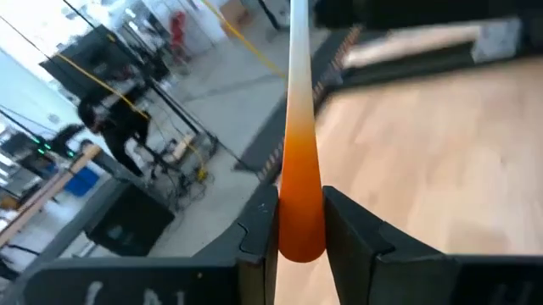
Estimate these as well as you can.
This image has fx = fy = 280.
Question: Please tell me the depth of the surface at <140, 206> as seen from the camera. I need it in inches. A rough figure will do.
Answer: 84 inches

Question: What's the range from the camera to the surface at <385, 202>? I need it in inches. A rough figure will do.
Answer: 14 inches

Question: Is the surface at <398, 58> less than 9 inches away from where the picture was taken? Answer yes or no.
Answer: No

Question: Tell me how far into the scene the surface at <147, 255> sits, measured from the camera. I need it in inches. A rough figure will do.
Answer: 85 inches

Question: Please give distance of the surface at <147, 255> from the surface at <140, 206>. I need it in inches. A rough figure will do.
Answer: 16 inches

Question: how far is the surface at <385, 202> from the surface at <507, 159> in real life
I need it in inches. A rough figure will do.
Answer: 6 inches

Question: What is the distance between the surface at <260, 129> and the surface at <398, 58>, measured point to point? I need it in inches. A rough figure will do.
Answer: 80 inches

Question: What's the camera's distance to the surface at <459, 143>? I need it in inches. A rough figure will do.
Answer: 14 inches

